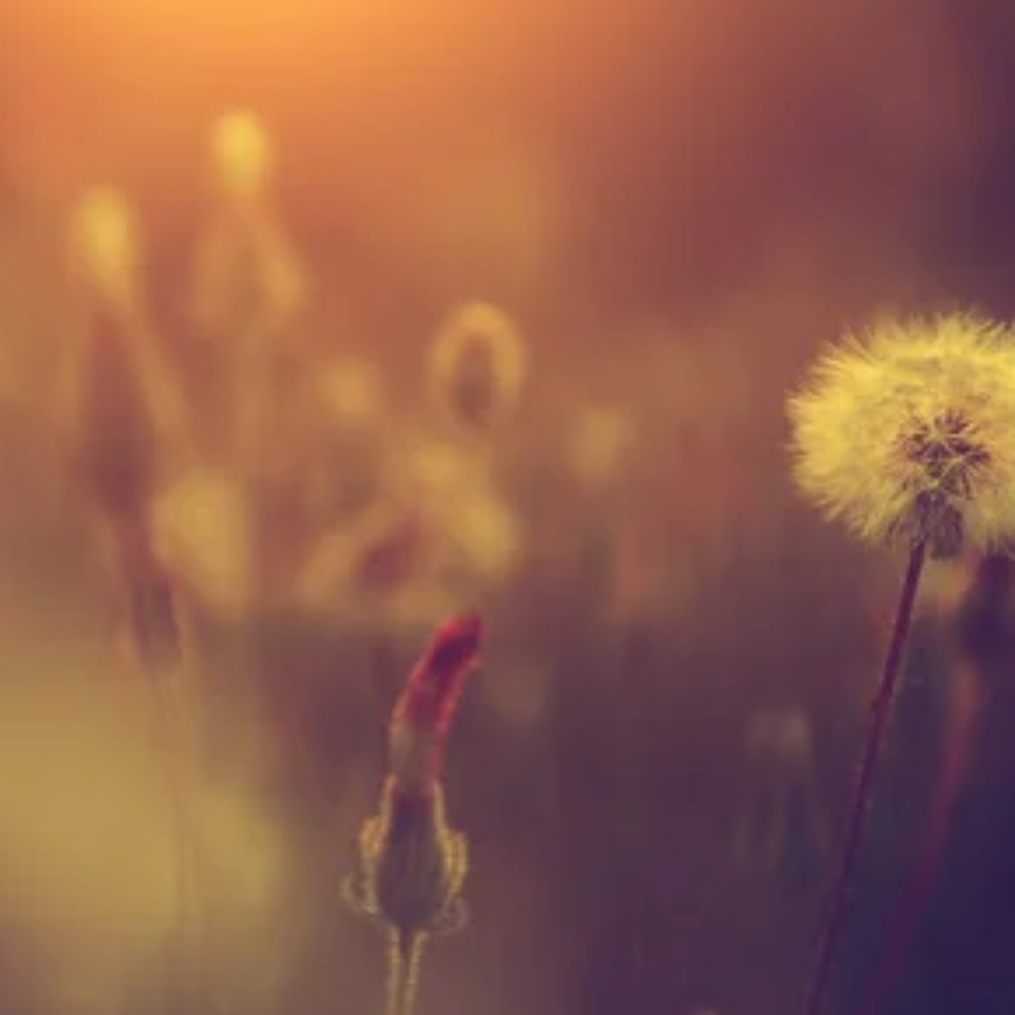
Question: wondering how long the unopened bud on stalk at pixel <414, 799> is
Reply in plain English.
Answer: The longest side of the unopened bud on stalk at pixel <414, 799> is approximately 0.034 m.

